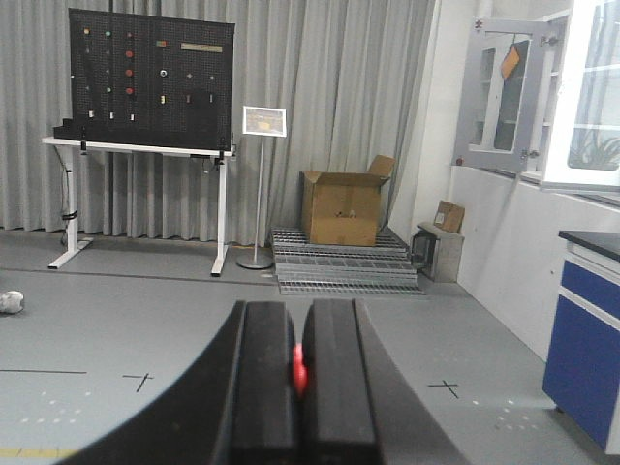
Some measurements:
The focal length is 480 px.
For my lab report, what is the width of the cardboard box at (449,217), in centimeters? I'd say 18.8 cm.
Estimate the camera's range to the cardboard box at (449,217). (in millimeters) The camera is 3430 mm from the cardboard box at (449,217).
